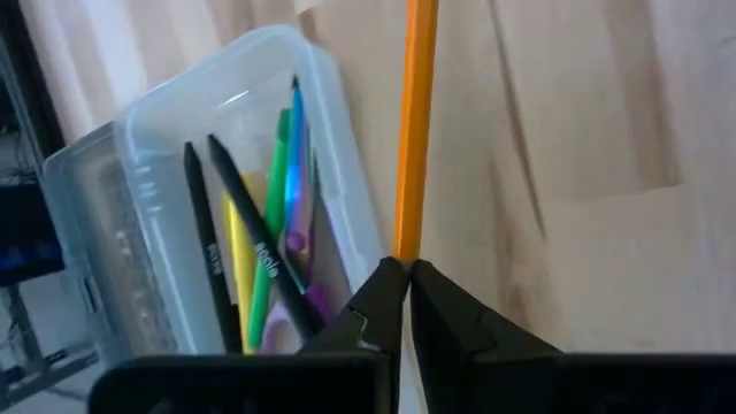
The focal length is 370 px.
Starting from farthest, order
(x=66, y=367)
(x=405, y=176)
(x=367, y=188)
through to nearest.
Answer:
1. (x=66, y=367)
2. (x=367, y=188)
3. (x=405, y=176)

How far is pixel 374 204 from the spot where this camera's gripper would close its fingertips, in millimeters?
74

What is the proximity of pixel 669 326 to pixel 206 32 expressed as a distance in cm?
25.9

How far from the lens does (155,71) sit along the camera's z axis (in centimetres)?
23.9

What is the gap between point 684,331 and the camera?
130 mm

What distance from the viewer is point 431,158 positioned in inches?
6.35

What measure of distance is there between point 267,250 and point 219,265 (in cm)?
5.1

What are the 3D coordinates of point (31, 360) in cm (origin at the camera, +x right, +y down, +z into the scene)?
(-205.3, 90.6, 223.1)

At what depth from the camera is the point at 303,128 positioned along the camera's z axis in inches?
6.72

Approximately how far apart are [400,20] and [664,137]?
0.106 meters

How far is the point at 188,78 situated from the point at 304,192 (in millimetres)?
78

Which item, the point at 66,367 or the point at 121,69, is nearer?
the point at 121,69

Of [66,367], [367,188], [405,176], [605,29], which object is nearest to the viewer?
[405,176]

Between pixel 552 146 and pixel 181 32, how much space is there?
0.706 ft

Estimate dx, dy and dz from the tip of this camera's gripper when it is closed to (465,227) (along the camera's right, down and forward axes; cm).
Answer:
(3.1, -1.2, 5.2)

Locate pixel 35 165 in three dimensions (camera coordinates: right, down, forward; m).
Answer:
(-0.293, -0.040, 0.321)

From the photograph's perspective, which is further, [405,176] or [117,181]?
[117,181]

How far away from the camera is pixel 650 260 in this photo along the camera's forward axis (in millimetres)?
131

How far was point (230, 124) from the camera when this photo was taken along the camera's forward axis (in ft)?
0.687

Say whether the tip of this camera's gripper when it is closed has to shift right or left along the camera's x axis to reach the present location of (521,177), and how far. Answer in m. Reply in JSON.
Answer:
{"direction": "right", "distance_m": 0.049}

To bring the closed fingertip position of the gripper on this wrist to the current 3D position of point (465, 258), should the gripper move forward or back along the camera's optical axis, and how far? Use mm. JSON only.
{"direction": "forward", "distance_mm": 55}

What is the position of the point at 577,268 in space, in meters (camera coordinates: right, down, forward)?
(0.080, 0.022, 0.143)

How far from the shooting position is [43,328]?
231.0 centimetres

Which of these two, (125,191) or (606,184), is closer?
(606,184)

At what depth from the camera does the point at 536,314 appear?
155 mm

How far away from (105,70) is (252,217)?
180mm

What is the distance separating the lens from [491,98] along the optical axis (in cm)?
14.5
